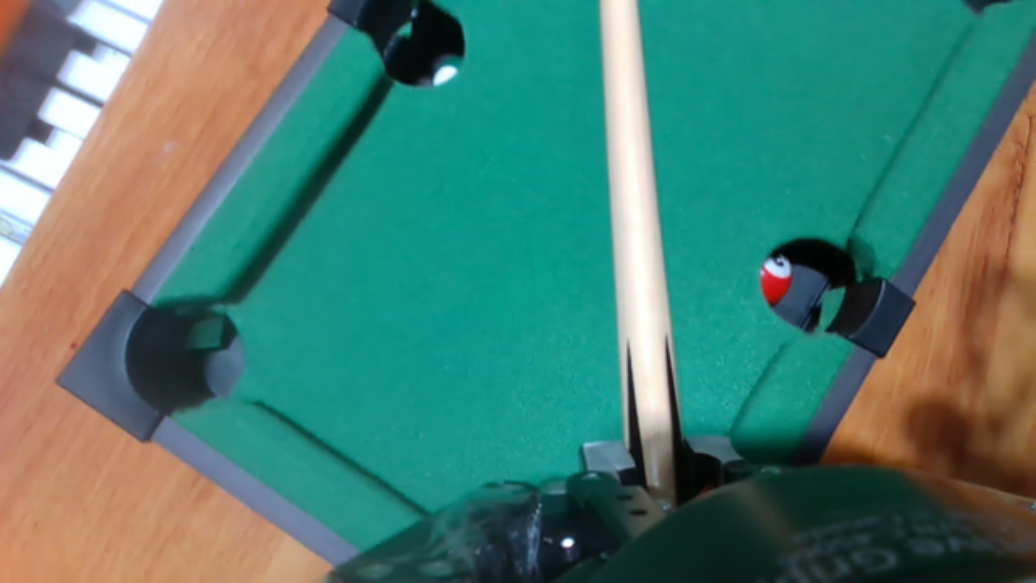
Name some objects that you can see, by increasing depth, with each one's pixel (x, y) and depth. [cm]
1. green mini pool table: [392, 300]; 27.1 cm
2. red striped billiard ball: [776, 272]; 29.4 cm

